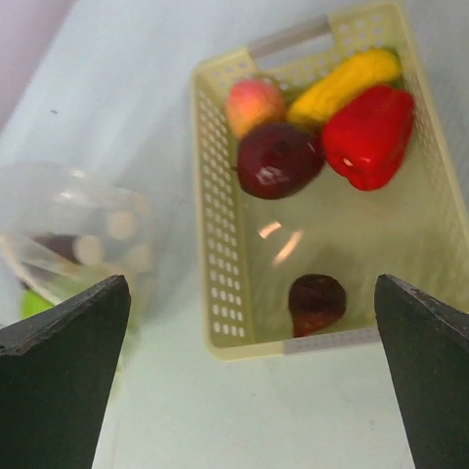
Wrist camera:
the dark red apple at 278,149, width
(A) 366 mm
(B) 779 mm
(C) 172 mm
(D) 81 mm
D
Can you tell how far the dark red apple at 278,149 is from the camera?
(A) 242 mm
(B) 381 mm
B
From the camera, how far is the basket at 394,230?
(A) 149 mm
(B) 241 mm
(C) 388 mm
C
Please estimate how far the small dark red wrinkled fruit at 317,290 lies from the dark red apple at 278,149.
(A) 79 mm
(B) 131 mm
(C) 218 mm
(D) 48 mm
B
